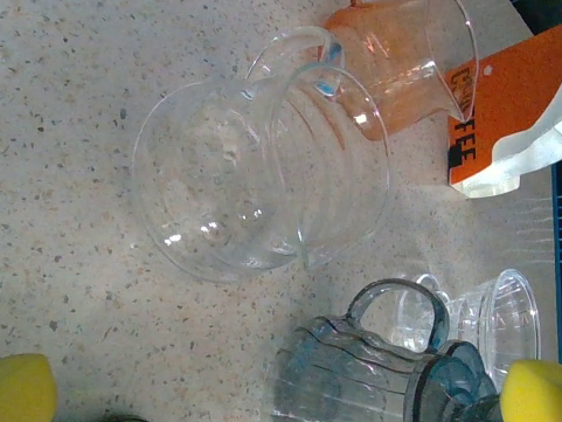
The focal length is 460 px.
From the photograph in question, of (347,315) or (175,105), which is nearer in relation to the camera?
(175,105)

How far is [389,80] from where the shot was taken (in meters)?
0.316

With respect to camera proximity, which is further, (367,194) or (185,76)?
(367,194)

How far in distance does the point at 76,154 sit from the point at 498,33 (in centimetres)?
62.1

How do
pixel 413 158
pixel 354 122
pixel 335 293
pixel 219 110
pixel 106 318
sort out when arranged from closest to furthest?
pixel 106 318 < pixel 219 110 < pixel 335 293 < pixel 354 122 < pixel 413 158

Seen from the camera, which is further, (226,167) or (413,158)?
(413,158)

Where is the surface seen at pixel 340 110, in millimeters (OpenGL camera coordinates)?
(45, 76, -348)

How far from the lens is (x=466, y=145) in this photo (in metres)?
0.462

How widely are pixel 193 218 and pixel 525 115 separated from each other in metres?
0.329

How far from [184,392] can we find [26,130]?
148 mm

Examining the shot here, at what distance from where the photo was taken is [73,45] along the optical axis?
0.212 m

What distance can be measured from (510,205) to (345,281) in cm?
36.5

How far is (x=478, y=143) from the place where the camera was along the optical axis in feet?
1.476

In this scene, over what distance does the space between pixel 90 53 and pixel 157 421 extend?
0.601 feet

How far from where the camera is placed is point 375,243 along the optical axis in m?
0.370

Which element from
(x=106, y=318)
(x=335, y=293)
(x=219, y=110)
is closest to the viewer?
(x=106, y=318)

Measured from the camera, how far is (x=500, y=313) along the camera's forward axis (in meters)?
0.379

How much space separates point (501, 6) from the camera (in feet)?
2.143

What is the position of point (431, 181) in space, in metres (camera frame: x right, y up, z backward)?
(0.148, 0.029, -0.449)

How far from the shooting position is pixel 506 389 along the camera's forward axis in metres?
0.092

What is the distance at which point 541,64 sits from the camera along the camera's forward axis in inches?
16.22

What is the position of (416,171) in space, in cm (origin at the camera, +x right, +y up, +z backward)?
(12.7, 3.7, -42.9)

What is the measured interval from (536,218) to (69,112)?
66.1cm
